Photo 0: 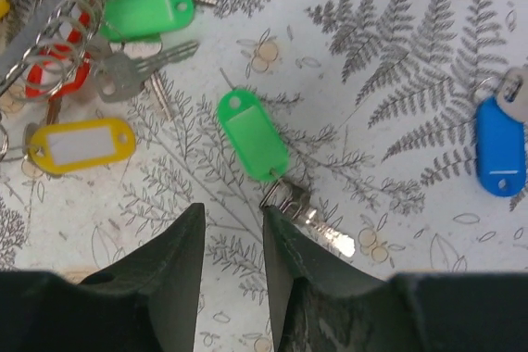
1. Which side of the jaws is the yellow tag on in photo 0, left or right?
left
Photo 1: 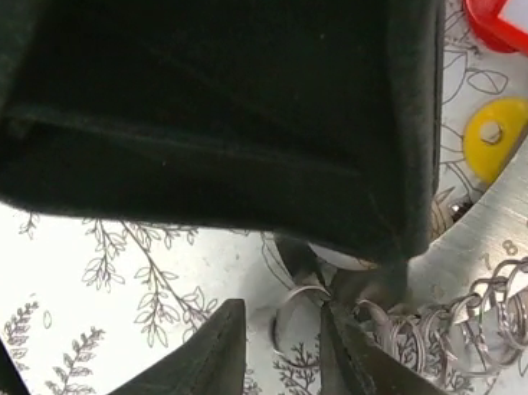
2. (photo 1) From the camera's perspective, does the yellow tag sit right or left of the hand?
right
